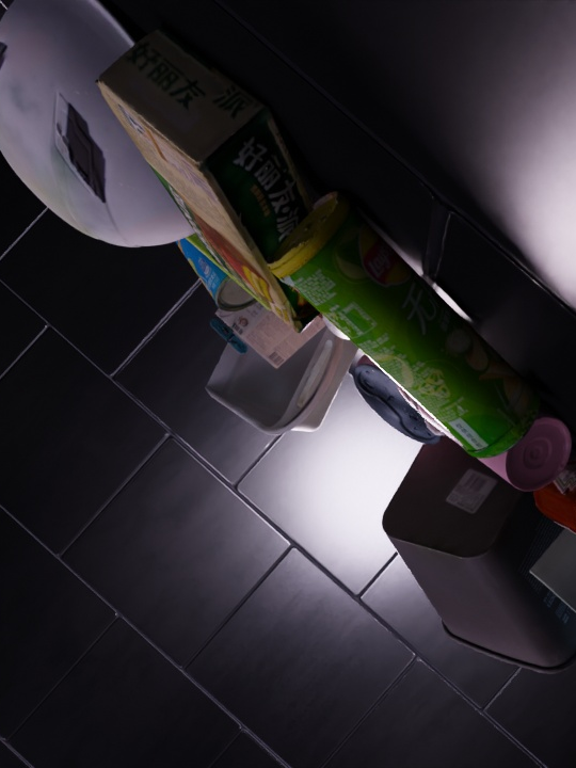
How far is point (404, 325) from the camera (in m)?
0.662
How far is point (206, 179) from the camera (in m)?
0.686
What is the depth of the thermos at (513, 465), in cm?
85.6
